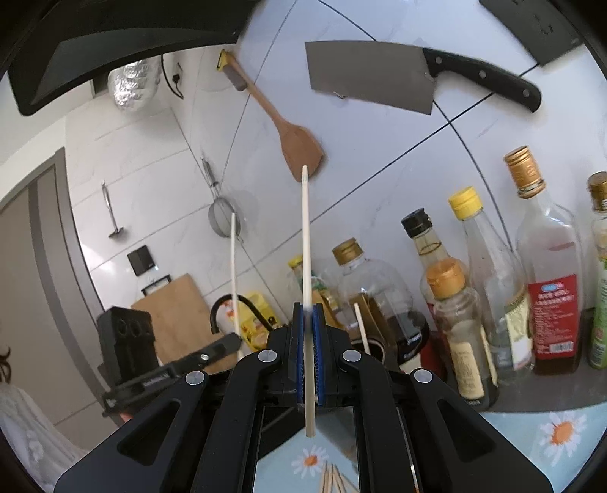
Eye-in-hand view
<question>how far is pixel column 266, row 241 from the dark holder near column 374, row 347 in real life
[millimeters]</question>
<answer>Approximately 508 millimeters</answer>
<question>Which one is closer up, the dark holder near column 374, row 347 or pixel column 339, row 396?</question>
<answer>Pixel column 339, row 396</answer>
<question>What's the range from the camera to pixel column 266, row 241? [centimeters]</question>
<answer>Approximately 67.8 centimeters</answer>
